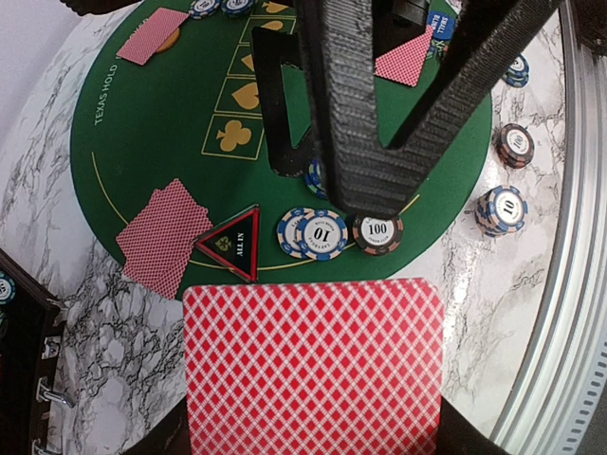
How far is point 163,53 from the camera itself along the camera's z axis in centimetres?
30.7

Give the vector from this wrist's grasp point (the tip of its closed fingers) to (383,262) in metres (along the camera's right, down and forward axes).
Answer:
(0.059, -0.030, 0.162)

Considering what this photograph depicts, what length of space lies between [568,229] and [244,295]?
0.325 meters

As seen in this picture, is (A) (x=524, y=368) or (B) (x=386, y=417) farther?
(A) (x=524, y=368)

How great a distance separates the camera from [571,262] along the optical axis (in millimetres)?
242

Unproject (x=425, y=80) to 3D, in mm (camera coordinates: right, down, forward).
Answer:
(115, -152, 278)

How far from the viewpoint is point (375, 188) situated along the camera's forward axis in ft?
0.206

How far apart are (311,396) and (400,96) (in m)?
0.282

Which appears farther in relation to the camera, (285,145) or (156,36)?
(156,36)

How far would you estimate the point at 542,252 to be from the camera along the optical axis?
0.809ft

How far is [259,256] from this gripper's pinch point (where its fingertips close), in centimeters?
17.8

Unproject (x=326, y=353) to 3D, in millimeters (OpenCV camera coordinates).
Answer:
(4, 27, 69)

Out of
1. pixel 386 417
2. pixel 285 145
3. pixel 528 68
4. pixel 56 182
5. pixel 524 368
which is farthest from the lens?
pixel 56 182

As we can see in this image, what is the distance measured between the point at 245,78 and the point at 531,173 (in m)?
0.301

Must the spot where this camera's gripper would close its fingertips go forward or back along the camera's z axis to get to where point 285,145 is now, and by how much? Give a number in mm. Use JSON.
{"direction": "forward", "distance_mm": 59}

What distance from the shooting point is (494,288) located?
0.246 metres

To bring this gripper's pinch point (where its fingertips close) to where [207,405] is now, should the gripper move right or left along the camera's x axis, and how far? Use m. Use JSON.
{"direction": "left", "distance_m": 0.026}

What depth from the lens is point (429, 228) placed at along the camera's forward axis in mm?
256

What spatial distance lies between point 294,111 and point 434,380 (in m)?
0.264

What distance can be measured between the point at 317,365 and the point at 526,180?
0.293m

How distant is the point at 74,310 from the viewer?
0.270 meters

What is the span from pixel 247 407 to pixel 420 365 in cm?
4.2

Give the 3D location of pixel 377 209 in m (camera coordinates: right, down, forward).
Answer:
(0.014, -0.005, 0.065)

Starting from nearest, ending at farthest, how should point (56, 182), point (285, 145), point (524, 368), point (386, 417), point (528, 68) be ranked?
1. point (386, 417)
2. point (285, 145)
3. point (524, 368)
4. point (528, 68)
5. point (56, 182)

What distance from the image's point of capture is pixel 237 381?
0.069 metres

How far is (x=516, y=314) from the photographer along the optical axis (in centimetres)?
24.1

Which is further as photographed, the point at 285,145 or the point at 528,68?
the point at 528,68
